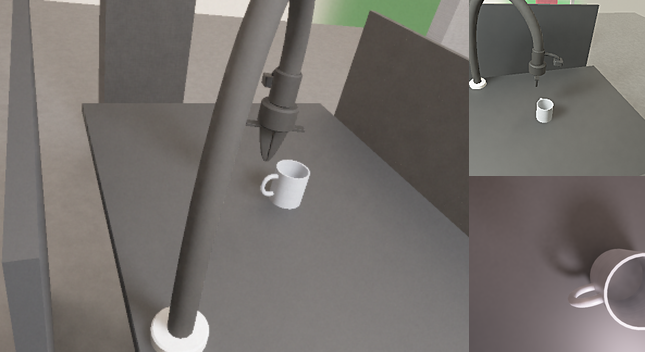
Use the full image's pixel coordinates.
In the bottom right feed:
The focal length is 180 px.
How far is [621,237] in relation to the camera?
0.818 feet

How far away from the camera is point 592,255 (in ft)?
0.833

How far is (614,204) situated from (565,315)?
17.4 cm

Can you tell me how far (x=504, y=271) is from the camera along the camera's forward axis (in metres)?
0.260

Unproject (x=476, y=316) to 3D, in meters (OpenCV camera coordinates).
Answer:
(-0.121, 0.079, 0.270)

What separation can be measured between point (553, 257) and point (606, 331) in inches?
5.44

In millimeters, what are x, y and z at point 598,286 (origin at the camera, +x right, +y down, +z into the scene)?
(47, 25, 197)

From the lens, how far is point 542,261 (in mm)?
257

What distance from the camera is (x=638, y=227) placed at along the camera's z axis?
24.7cm

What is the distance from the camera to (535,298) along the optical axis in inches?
10.40

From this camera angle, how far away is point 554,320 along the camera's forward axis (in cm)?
26.8

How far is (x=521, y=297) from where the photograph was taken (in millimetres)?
265

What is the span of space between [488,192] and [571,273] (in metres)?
0.161
